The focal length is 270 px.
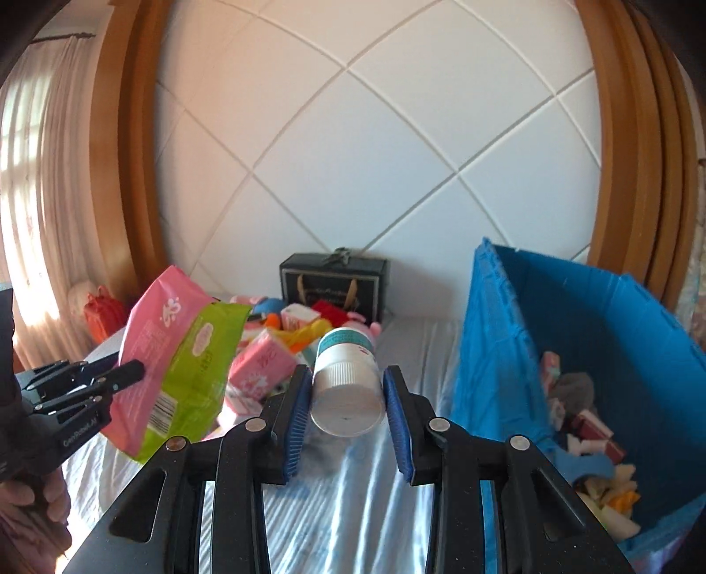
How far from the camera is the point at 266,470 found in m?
0.063

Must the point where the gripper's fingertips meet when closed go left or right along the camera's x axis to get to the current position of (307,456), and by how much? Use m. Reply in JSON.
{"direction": "left", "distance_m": 0.076}

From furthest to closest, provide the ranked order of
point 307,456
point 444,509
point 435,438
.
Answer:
point 307,456 > point 435,438 > point 444,509

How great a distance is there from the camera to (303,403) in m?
0.101

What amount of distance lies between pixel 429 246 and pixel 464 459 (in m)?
0.597

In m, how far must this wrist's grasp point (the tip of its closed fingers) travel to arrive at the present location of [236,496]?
0.087

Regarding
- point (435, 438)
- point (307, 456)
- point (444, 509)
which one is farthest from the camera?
point (307, 456)

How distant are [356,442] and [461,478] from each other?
43.4 cm

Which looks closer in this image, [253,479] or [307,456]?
[253,479]

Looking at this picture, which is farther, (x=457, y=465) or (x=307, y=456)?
(x=307, y=456)

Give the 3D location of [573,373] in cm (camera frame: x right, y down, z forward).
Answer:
(44.2, 15.1, 38.6)

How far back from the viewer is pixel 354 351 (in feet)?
0.412

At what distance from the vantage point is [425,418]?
8.3 centimetres

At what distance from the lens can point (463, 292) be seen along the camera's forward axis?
650 mm

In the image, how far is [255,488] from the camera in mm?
54

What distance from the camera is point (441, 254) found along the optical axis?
61.6 cm

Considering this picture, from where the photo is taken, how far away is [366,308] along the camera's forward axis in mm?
628

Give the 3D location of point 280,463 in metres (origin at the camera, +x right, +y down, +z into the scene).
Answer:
(-0.020, 0.047, 0.065)

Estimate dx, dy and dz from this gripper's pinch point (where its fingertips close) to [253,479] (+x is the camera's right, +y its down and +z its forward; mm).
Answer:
(-26, 11, -73)

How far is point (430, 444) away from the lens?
72 millimetres

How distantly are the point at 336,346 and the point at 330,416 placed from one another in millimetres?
34

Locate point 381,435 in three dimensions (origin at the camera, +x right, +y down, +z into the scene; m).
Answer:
(0.055, 0.246, 0.437)

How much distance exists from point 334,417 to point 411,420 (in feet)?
0.137

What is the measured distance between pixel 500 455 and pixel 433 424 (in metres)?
0.025
